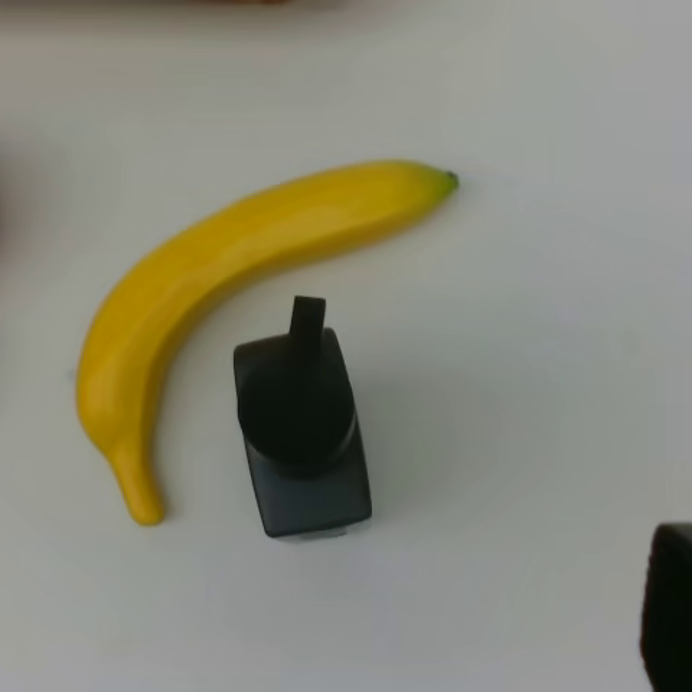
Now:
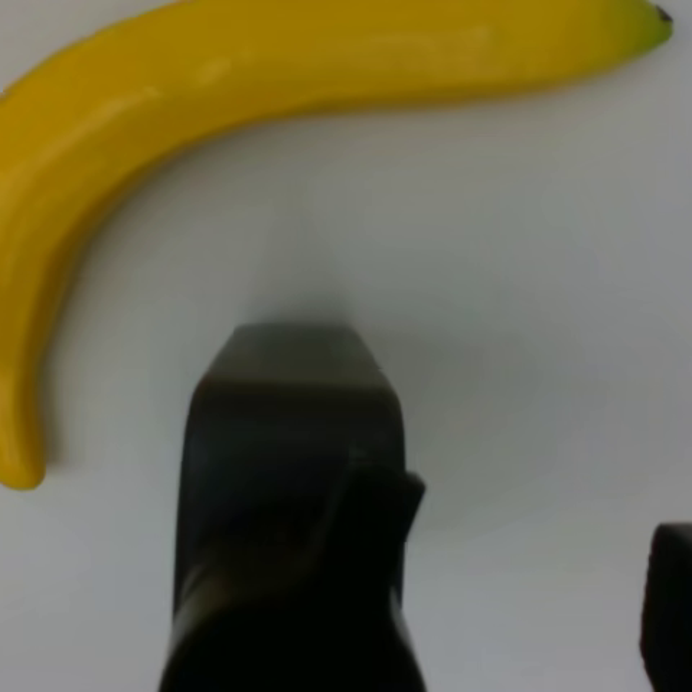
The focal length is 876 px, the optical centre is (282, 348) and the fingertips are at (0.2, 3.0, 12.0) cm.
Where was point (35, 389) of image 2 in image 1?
[149, 459]
